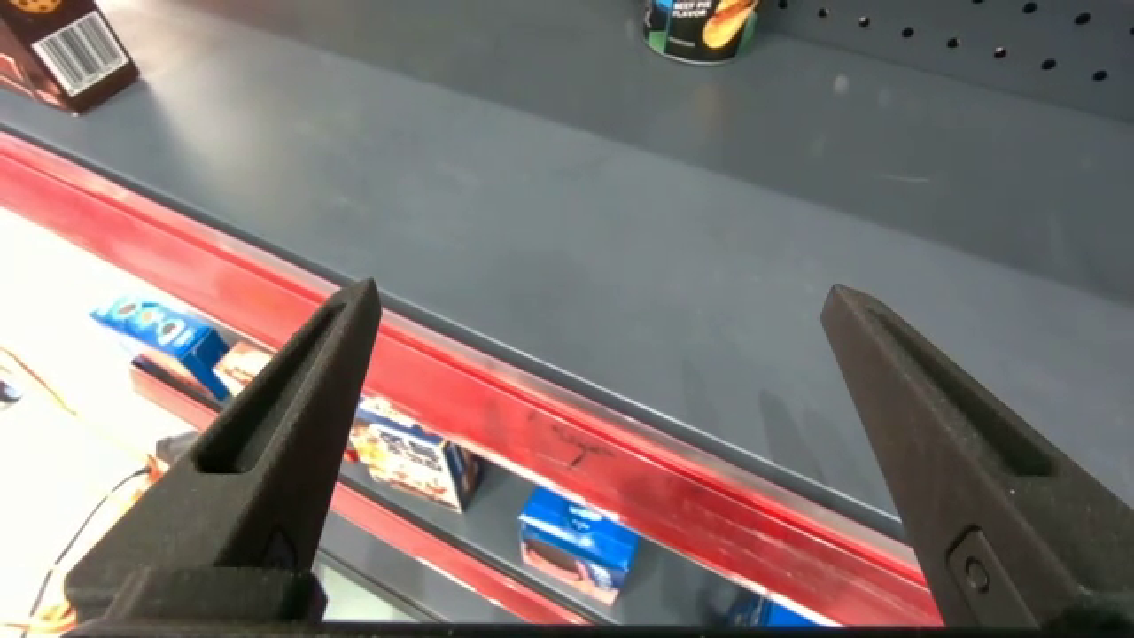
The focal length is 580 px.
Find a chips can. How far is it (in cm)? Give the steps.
Location: (699, 27)
Opposite edges: (644, 31), (743, 31)
Apparent span = 743 - 644 = 99 px
Real span ≈ 6.2 cm
Distance from the camera = focal length * real span / apparent span = 580 * 6.2 / 99 = 36.3 cm
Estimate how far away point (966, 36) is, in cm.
35.5
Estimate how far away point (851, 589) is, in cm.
19.6
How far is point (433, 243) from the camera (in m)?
0.264
